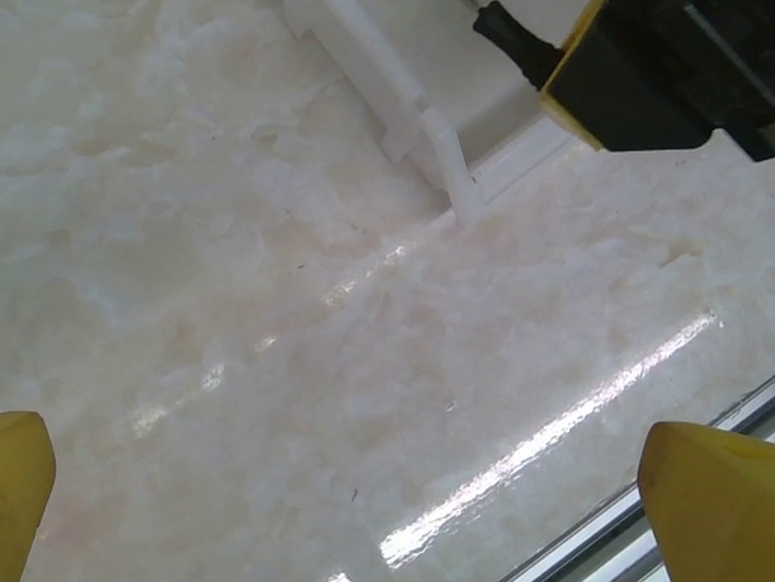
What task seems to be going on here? It isn't clear from this view, but it may involve moving an item into or out of a container.
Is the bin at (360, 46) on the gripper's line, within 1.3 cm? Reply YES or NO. NO
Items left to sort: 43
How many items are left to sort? There are 43 items left to sort.
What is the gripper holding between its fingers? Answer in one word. Nothing
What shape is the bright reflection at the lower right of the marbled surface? It is a long, thin, straight streak.
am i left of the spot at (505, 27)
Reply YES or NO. YES
